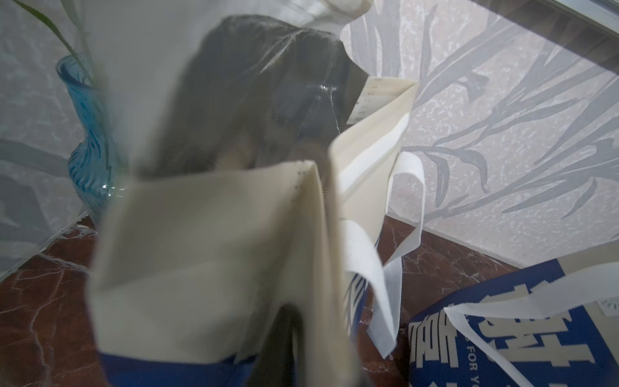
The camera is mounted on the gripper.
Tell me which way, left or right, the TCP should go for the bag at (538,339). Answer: right
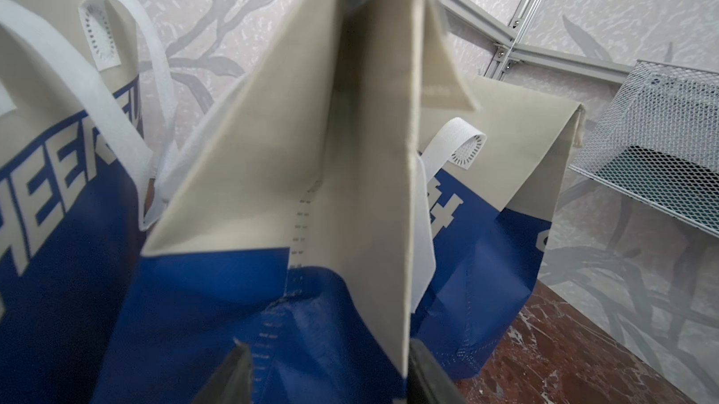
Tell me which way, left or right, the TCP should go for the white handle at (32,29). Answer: left
